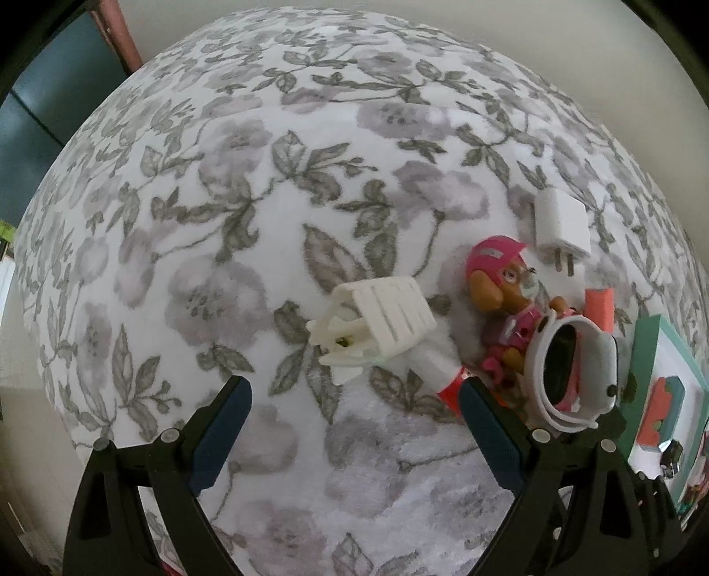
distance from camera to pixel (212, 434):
0.074 m
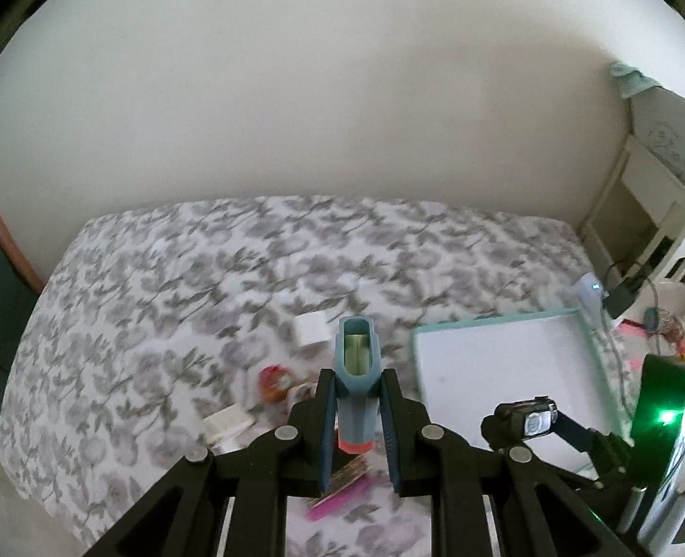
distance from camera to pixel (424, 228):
0.493 m
